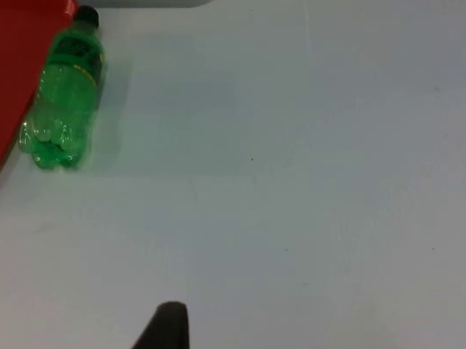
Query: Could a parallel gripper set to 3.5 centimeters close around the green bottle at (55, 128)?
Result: Nope.
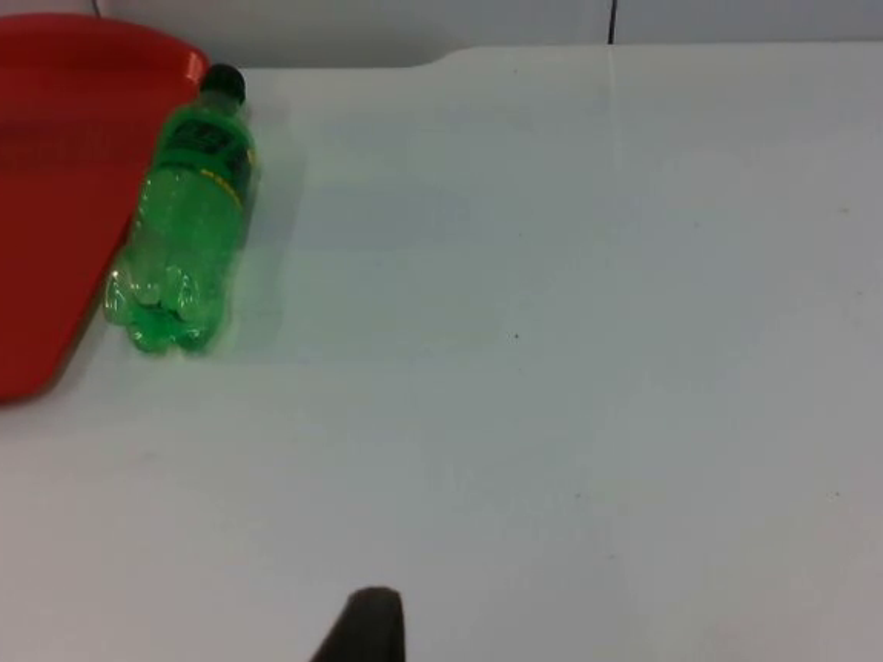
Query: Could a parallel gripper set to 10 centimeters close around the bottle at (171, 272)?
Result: Yep.
